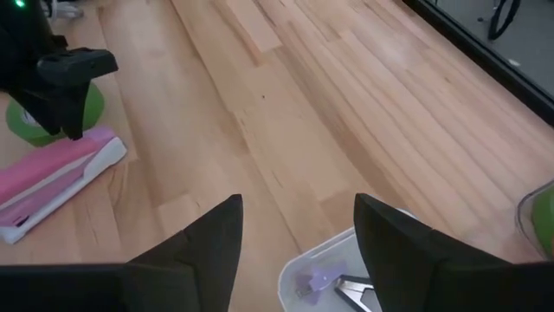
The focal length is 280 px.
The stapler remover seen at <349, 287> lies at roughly 286 mm from the camera.
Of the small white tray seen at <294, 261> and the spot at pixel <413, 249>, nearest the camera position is the spot at pixel <413, 249>.
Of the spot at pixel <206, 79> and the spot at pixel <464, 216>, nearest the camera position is the spot at pixel <464, 216>.
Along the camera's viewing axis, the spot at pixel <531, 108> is 401 mm out.
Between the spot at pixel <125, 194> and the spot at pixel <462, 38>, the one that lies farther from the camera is the spot at pixel <462, 38>.
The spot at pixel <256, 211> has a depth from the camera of 340 mm.
